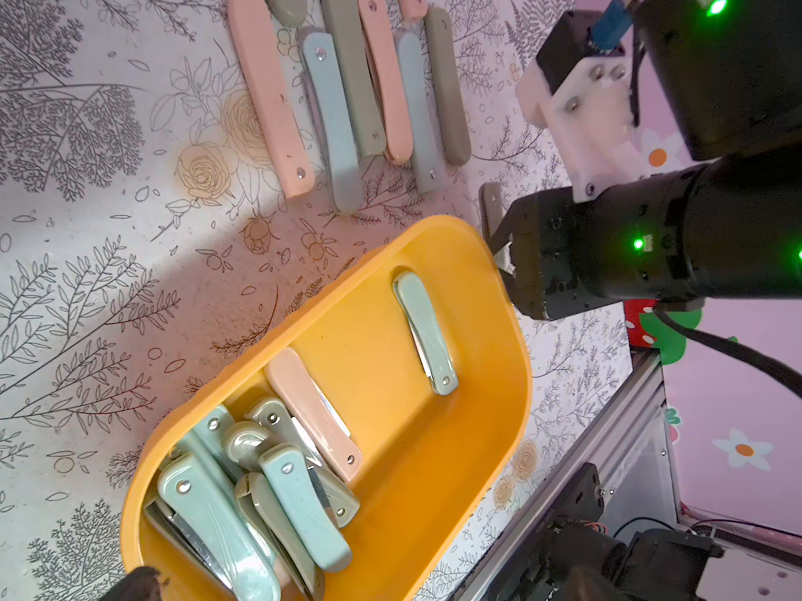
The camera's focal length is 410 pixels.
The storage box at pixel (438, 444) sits 0.222 m from the gripper's fingertips.
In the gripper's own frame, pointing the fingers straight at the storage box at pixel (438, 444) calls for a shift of 0.050 m right and 0.112 m down.
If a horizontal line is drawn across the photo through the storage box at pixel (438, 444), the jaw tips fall below it.
